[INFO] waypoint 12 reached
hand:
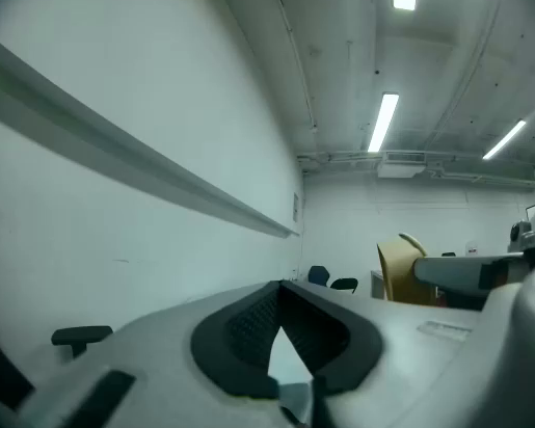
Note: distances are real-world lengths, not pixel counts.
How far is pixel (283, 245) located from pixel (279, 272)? Approx. 0.5 metres.
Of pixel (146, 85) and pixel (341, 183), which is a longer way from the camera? Pixel (341, 183).
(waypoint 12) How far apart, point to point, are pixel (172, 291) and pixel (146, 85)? Approx. 1.1 metres.
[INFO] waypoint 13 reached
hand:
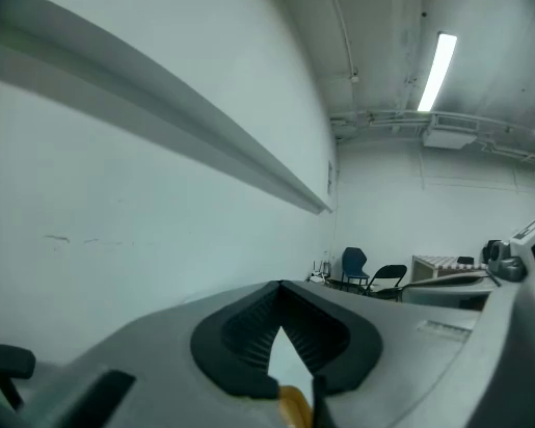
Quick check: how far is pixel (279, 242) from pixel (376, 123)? Approx. 2.7 metres.
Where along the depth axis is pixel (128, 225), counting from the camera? Approx. 0.4 metres.
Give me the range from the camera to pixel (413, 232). Approx. 2.3 metres.
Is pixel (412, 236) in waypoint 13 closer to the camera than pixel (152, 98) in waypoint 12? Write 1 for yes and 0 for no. 0
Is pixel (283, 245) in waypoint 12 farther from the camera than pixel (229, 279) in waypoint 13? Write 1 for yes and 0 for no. 1
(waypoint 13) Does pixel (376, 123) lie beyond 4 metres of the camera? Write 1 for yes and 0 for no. 0
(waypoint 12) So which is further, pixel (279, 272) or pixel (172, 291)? Pixel (279, 272).
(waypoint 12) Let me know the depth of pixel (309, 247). Approx. 3.5 metres.
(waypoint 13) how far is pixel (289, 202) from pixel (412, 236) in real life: Approx. 2.6 metres.
